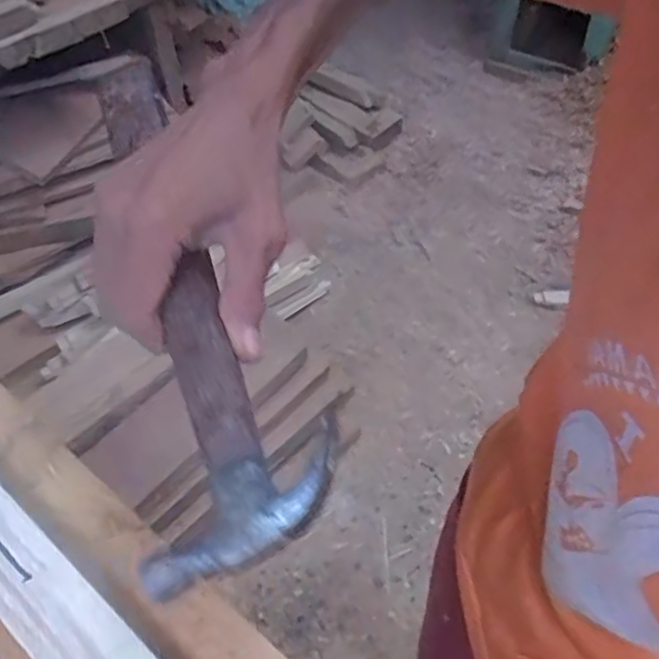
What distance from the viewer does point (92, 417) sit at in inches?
52.46

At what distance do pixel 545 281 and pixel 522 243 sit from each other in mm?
196

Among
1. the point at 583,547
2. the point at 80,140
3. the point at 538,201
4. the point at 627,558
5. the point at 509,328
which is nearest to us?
the point at 627,558

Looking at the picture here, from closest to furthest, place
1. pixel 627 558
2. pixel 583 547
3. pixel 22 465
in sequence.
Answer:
pixel 627 558 → pixel 583 547 → pixel 22 465

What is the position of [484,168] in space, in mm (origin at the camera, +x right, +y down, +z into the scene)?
(580, -606, 2489)

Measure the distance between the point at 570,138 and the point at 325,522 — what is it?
1905mm

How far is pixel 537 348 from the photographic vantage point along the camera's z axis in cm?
189.1

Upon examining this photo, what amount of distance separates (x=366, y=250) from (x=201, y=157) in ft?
5.855

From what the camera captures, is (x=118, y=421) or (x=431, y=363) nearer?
(x=118, y=421)

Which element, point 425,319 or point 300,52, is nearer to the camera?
point 300,52

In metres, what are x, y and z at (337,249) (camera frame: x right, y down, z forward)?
(0.025, -0.250, 2.057)

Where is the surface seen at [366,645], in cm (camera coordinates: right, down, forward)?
(7.5, 63.8, 134.1)

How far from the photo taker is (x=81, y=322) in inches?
67.95

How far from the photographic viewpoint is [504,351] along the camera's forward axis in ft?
6.160

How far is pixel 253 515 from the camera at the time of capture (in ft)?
0.918

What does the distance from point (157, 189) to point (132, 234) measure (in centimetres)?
2.5

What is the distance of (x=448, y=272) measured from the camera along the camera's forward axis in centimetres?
209.9

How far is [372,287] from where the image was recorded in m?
1.990

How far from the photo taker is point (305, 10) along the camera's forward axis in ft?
1.209

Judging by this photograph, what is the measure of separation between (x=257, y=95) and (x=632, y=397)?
237 millimetres

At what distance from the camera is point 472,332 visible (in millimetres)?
1904

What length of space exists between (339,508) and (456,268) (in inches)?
36.55

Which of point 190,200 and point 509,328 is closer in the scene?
point 190,200
